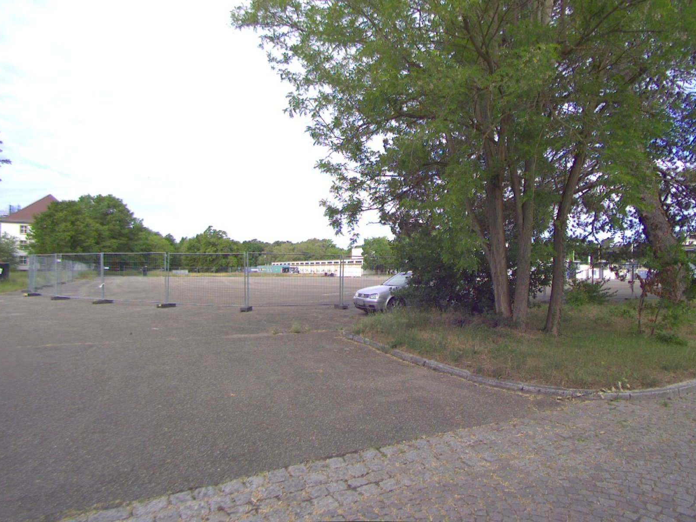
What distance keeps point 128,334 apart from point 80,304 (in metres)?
8.13

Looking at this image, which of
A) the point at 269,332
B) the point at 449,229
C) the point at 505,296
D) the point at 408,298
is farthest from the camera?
the point at 408,298

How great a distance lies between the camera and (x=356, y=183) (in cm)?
1100

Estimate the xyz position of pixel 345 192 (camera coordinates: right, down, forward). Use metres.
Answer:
(-0.07, -1.83, 11.84)

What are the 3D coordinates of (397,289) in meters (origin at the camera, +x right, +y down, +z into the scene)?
(1.37, 0.73, 11.71)

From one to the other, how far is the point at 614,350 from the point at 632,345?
0.48 m

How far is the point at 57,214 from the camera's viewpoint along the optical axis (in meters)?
67.0

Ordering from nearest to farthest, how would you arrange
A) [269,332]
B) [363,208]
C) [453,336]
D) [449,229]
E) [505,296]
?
[449,229], [453,336], [505,296], [269,332], [363,208]

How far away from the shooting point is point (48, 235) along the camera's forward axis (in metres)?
66.1

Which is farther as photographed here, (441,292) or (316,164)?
(441,292)

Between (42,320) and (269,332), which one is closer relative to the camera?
(269,332)

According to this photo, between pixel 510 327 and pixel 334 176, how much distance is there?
5.63m

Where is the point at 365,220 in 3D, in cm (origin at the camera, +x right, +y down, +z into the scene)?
(48, -106, 1159)

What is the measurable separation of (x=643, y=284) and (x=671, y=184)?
12118 mm

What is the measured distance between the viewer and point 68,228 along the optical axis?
6686 cm

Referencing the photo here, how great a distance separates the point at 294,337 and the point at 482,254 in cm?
459

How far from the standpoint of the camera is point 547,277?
9.68 metres

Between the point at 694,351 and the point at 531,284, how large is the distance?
3802 mm

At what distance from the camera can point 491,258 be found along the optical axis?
9211 mm

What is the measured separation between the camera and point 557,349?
6.91 meters

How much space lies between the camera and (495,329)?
28.0ft

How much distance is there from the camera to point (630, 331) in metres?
8.42

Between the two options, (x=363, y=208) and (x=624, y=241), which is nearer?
(x=363, y=208)
